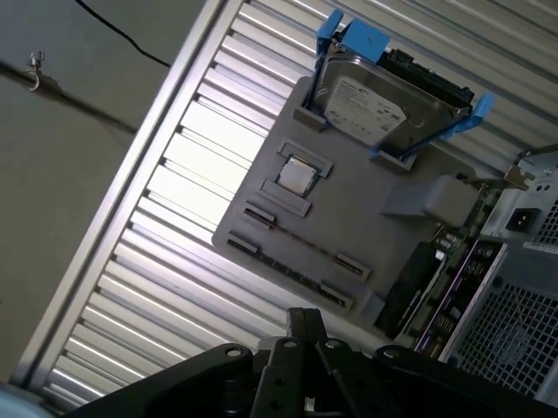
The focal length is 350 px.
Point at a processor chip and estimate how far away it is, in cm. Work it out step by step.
Pixel: (297, 176)
Endpoints: (282, 168), (312, 185)
Span in pixels = √((312 − 282)² + (185 − 168)²) = 34 px
Actual span ≈ 3.6 cm
Distance = focal length × actual span ÷ span in pixels = 350 × 3.6 ÷ 34 = 37.1 cm
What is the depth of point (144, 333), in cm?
37.7
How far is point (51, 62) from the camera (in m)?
1.123
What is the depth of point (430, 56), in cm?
37.0
